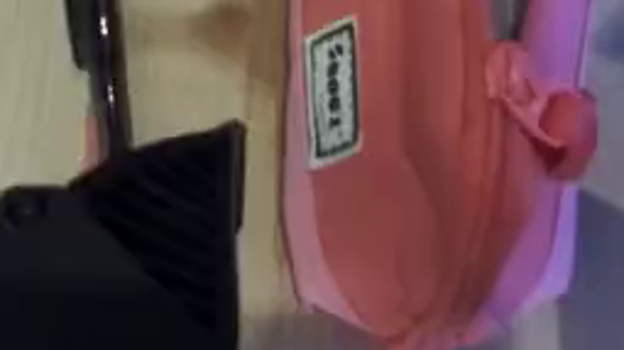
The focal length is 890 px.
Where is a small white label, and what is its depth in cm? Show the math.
Position in the image: (334, 42)
Opposite edges: (330, 26), (335, 160)
Size in pixels = √((335 - 330)² + (160 - 26)²) = 134 px
Actual size ≈ 3.6 cm
Depth = focal length × actual size / size in pixels = 890 × 3.6 / 134 = 23.9 cm
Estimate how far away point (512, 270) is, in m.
0.201
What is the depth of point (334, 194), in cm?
22.5
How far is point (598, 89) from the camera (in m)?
0.277
